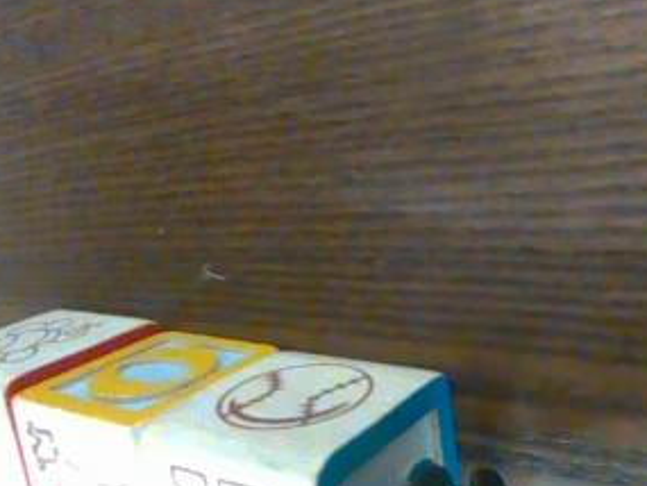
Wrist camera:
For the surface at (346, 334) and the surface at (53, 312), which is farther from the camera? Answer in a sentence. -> From the camera's viewpoint, the farther of the surface at (346, 334) and the surface at (53, 312) is the surface at (53, 312).
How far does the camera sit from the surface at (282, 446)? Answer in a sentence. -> The estimated depth of the surface at (282, 446) from the camera is 8.9cm.
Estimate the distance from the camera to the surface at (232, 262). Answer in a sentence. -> The surface at (232, 262) lies at roughly 12.7cm from the camera.
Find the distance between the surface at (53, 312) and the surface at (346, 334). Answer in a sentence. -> The direct distance between the surface at (53, 312) and the surface at (346, 334) works out to 7.9cm.
